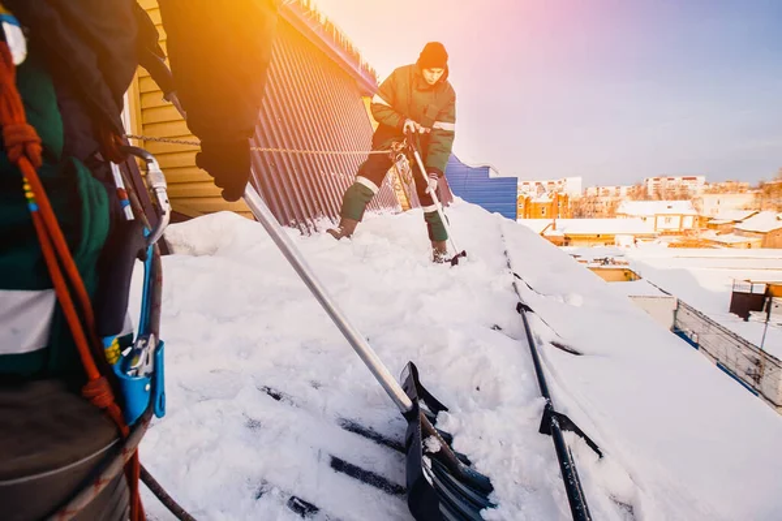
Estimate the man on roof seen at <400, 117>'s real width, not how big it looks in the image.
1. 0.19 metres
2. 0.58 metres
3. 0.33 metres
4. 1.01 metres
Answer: 2. 0.58 metres
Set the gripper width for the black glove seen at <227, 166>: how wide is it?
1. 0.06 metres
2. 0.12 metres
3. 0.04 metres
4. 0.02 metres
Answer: 2. 0.12 metres
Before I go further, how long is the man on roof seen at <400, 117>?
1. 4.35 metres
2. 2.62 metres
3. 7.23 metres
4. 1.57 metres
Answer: 4. 1.57 metres
